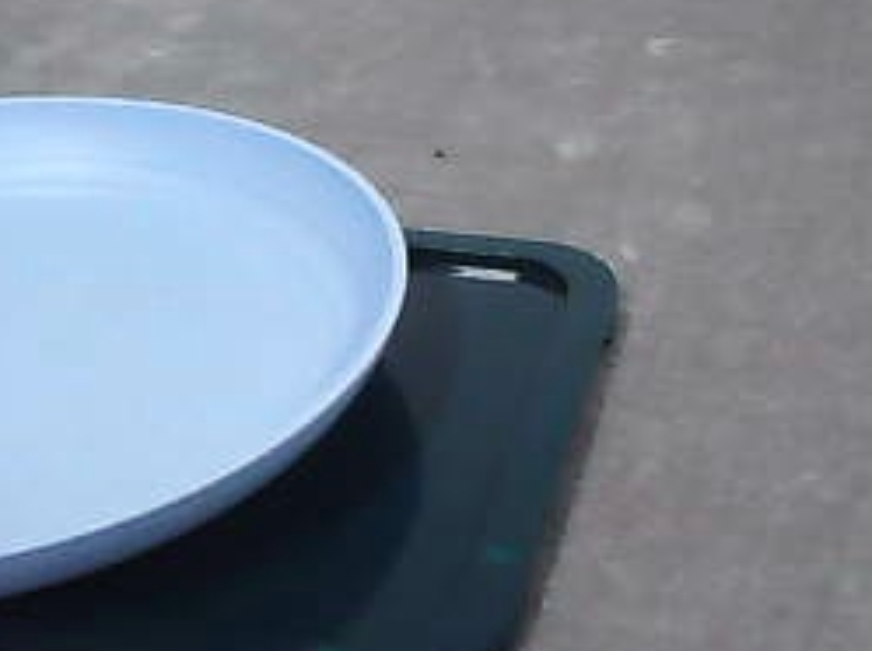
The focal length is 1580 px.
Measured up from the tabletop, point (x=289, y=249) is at 1.7 centimeters.
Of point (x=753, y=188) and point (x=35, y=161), point (x=753, y=188) is lower.
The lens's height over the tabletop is 21.0 centimeters.
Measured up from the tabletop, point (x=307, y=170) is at 3.0 centimeters.
